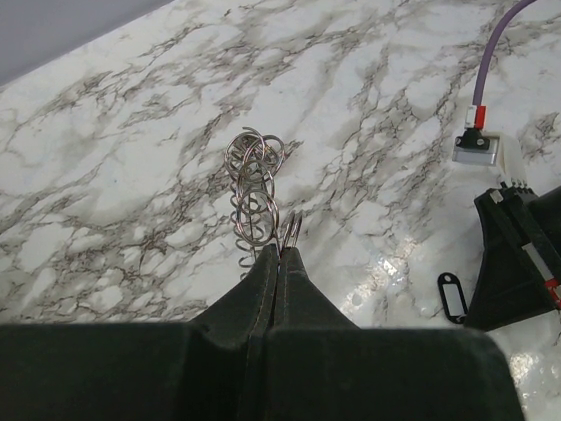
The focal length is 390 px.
Does the surface at (56,138) appear closer to the camera than the surface at (18,254) in this picture?
(A) Yes
(B) No
Answer: (B)
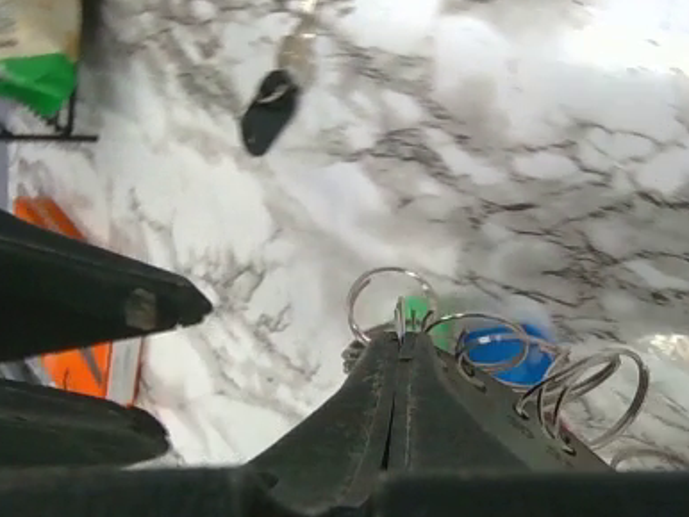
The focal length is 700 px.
Does the surface at (680,318) appear closer to the camera than the surface at (86,41) in this picture?
(A) No
(B) Yes
Answer: (B)
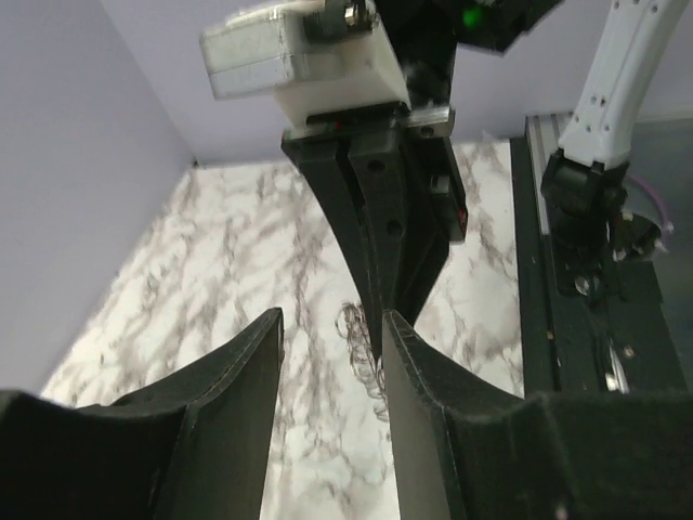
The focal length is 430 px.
Does the surface at (612,276) appear closer to the camera than the surface at (489,98) in this picture?
(A) No
(B) Yes
Answer: (B)
